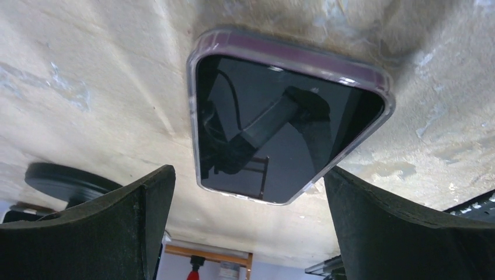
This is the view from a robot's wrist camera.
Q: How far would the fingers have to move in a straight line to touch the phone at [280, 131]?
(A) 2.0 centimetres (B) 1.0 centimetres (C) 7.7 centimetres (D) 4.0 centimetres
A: (D)
